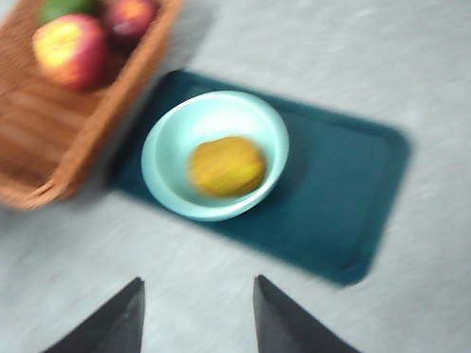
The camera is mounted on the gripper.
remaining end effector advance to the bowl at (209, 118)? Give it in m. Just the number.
0.301
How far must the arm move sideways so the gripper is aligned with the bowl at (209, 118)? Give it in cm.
1.1 right
